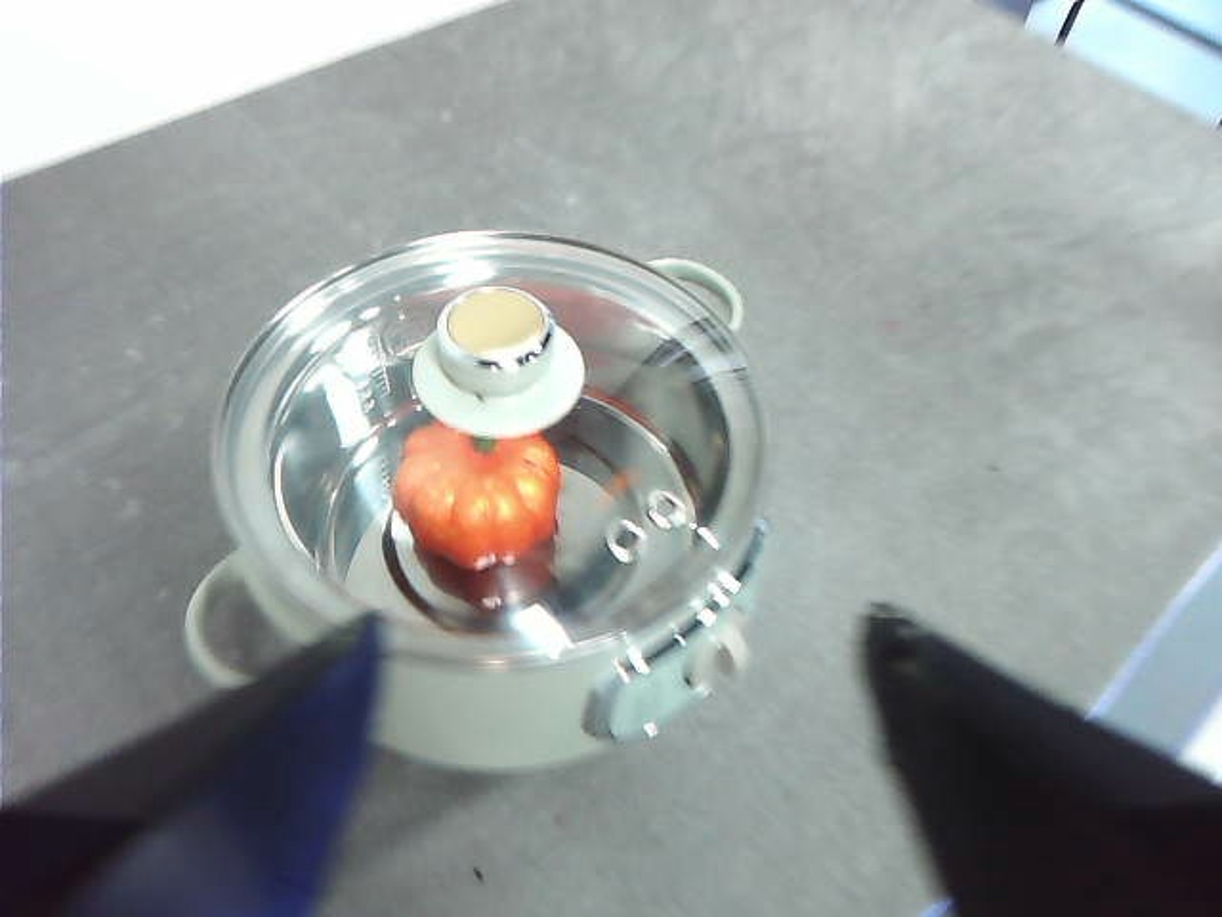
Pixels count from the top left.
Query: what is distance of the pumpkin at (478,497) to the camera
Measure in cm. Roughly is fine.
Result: 40 centimetres
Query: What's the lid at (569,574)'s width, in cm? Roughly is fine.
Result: 24 centimetres
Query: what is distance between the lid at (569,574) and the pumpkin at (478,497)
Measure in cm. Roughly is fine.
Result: 10 centimetres
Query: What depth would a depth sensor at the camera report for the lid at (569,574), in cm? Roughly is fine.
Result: 47 centimetres
